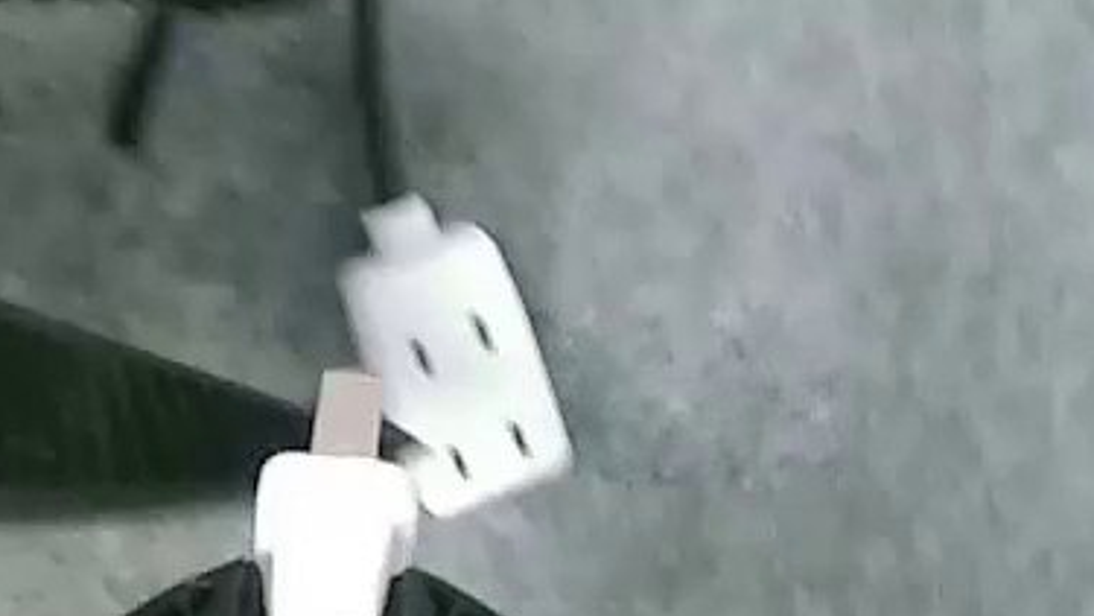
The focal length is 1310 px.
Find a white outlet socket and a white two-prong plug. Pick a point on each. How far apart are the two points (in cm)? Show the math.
White outlet socket: pixel (456, 354), depth ≈ 23.6 cm
White two-prong plug: pixel (325, 576), depth ≈ 12.4 cm
Difference across the image ≈ 3.0 cm
Depth difference = 23.6 - 12.4 = 11.2 cm
Total distance = sqrt(difference across the image^2 + depth difference^2) = sqrt(3.0^2 + 11.2^2) = 11.6 cm
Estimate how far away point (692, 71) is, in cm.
25.0
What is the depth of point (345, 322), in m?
0.251
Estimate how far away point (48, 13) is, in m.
0.233
